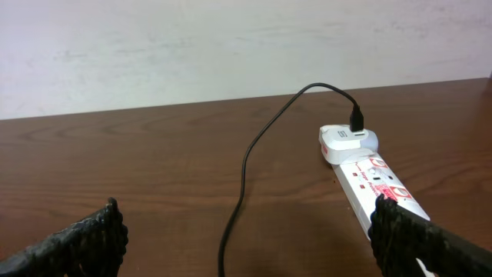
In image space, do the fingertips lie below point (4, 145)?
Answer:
yes
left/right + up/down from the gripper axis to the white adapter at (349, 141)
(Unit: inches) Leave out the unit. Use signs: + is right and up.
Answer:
(5.4, -2.8)
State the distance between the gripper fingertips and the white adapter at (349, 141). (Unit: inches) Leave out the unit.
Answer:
10.7
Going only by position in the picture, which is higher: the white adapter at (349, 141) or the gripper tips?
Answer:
the white adapter at (349, 141)
